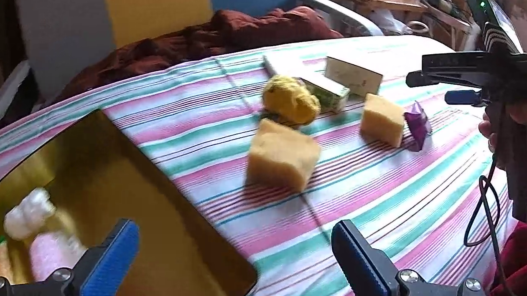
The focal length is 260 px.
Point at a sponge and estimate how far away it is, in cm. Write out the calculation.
Location: (283, 156)
Edges: (250, 147), (312, 172)
Size in the image = sqrt((312 - 250)^2 + (172 - 147)^2) = 67 px
Physical size: about 6.5 cm
Distance = focal length * physical size / size in the image = 260 * 6.5 / 67 = 25.2 cm
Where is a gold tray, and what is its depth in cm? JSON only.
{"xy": [188, 283], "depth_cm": 19.7}
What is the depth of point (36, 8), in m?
0.639
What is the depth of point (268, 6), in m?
0.919
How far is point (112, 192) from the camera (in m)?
0.267
